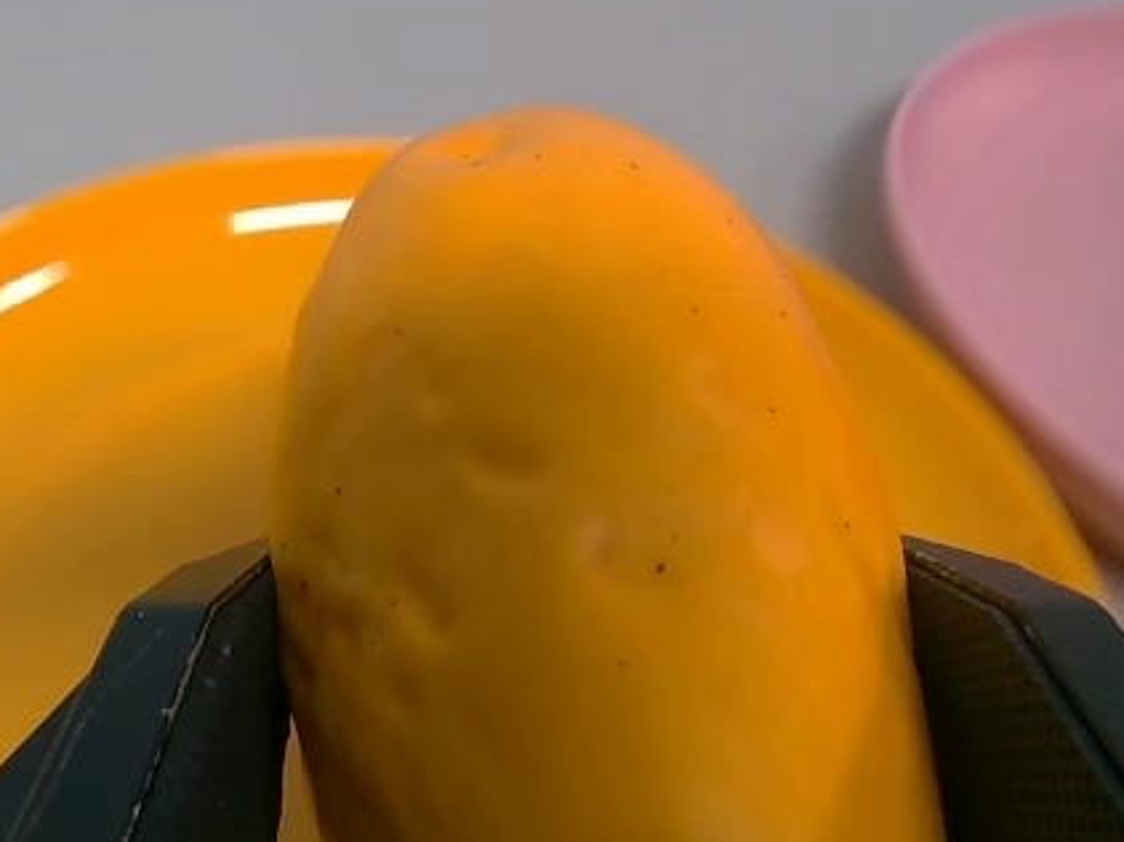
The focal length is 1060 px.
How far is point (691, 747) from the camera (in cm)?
6.8
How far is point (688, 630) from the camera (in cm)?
7.0
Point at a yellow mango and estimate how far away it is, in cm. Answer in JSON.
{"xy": [605, 694], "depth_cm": 6.9}
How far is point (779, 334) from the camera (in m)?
0.085
